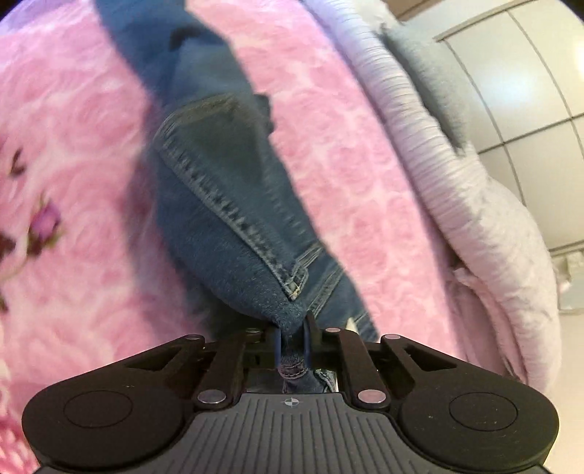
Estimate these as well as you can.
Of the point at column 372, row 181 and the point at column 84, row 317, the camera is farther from the point at column 372, row 181.
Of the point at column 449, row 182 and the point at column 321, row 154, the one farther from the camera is the point at column 449, row 182.
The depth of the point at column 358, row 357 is 7.5 centimetres.
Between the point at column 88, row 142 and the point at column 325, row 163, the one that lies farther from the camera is the point at column 325, row 163.
